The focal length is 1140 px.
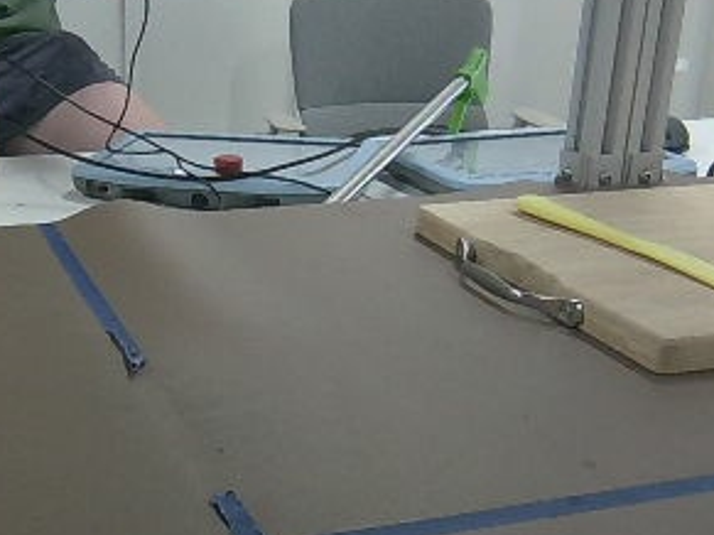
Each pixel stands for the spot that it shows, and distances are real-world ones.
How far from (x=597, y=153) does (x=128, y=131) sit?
833mm

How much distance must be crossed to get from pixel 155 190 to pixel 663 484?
801 millimetres

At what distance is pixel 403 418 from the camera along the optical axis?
45.1cm

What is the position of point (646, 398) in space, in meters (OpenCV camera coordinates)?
(0.117, 0.054, 0.484)

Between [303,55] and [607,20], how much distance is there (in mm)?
1700

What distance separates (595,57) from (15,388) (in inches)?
18.46

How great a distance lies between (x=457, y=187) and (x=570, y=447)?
75.2 centimetres

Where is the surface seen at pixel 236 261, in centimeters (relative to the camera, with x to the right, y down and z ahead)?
(-6.6, -0.4, 63.2)

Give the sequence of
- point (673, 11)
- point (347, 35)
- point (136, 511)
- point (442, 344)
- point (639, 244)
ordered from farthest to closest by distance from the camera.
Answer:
point (347, 35)
point (673, 11)
point (639, 244)
point (442, 344)
point (136, 511)

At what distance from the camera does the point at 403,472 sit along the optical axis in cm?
40.6

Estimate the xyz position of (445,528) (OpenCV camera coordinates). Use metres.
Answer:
(0.029, 0.085, 0.371)

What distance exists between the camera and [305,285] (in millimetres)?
601

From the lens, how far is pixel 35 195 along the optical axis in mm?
1170

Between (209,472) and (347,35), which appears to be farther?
(347,35)

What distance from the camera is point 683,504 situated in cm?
39.9

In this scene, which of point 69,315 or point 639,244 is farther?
point 639,244

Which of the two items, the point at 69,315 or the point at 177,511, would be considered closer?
the point at 177,511

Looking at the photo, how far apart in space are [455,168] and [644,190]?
19.01 inches

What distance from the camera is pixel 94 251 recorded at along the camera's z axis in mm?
640

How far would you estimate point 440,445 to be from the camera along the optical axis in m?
0.430

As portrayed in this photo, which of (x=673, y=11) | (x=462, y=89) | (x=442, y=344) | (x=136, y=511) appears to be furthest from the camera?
(x=462, y=89)

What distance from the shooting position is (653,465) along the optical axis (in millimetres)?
426

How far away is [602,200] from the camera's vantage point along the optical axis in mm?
725
